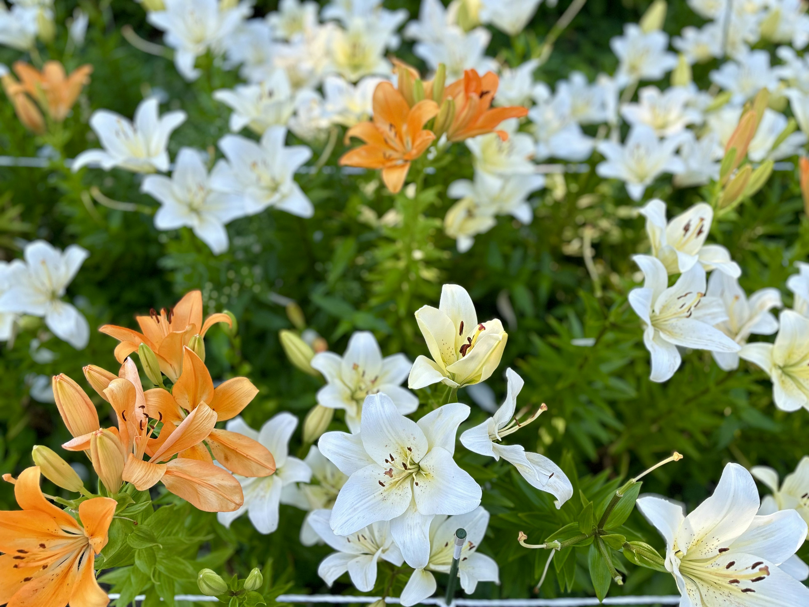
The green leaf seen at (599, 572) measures 0.7 inches across.
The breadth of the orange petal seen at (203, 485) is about 1.5 inches.
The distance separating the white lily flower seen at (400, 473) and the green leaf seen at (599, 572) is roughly 8.0 inches.
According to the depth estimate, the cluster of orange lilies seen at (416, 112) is 35.5 inches from the camera.
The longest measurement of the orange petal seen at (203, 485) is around 2.9 inches.
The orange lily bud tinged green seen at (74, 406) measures 1.2 inches across.
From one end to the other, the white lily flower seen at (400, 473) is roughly 6.3 inches.
